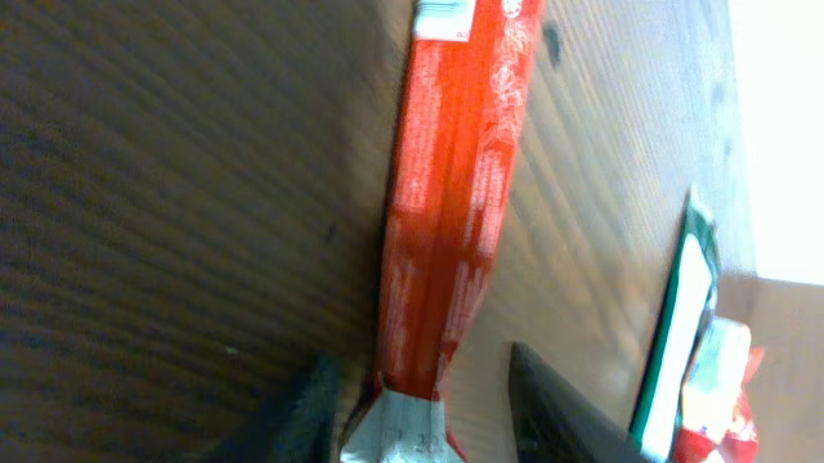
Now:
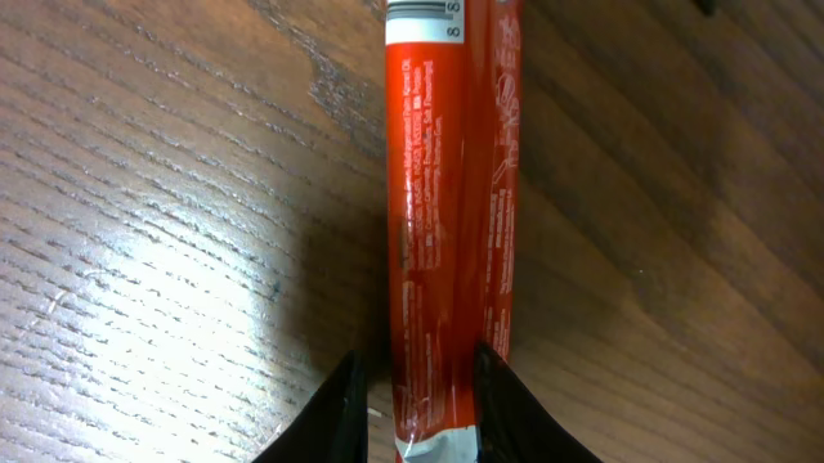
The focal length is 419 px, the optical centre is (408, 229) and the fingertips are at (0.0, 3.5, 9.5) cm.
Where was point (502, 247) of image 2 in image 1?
[486, 204]
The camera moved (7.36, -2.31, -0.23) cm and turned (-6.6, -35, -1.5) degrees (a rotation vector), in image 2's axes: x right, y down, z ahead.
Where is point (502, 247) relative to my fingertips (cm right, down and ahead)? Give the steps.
Same point in image 1: (486, 204)
Lens distortion: small
With the camera's turn undone = (486, 204) rotated by (6.6, 35, 1.5) degrees = (842, 140)
Shift in x = 842 - 502 = 340 px
Pixels from centre = 842 - 408 = 434 px
Depth = (focal length * move right - pixels from centre * move ahead) / shift = (419 * 7.36 - 434 * (-0.23)) / 340 = (3083.84 - (-99.82)) / 340 = 3183.66 / 340 = 9.4 cm
Right of the camera = (x - centre x) * depth / focal length = (502 - 408) * 9.4 / 419 = 2.1 cm
Down from the camera = (y - centre y) * depth / focal length = (247 - 229) * 9.4 / 419 = 0.4 cm
Offset = (right, down, depth) - fingertips = (2.1, 0.4, 9.4) - (0.0, 3.5, 9.5) = (2.1, -3.1, -0.1) cm
If I closed now, would that point be between the fingertips? no
